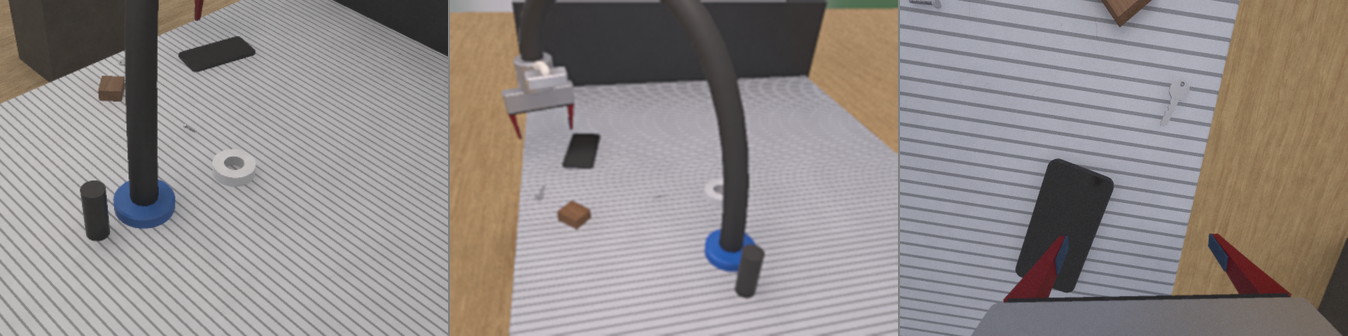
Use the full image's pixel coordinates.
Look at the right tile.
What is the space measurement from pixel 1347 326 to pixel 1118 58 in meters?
1.645

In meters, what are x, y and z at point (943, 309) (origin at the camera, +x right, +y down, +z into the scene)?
(-0.217, 0.170, 0.275)

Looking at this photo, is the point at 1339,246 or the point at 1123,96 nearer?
the point at 1123,96

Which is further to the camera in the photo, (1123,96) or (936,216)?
(936,216)

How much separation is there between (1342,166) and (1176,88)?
133.1cm

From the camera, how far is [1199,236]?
1198 millimetres

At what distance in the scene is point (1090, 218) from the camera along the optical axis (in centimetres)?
23.4

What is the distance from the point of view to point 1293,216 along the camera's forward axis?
3.790 ft

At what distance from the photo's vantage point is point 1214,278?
1249 millimetres

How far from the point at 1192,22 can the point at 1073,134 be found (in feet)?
0.476

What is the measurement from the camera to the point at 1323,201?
3.718 ft

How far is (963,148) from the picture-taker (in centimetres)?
23.1

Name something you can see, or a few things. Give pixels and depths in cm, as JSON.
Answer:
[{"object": "phone", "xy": [1065, 213], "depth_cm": 23.4}, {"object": "bolt", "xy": [933, 2], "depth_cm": 19.6}, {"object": "key", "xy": [1176, 96], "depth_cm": 21.0}]

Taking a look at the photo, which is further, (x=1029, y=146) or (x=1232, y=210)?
(x=1232, y=210)

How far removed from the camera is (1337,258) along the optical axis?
1197 mm

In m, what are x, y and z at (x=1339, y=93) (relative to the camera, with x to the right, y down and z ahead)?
(0.960, -0.333, 1.022)

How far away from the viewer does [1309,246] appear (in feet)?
3.898

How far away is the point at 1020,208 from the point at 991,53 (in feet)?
0.496
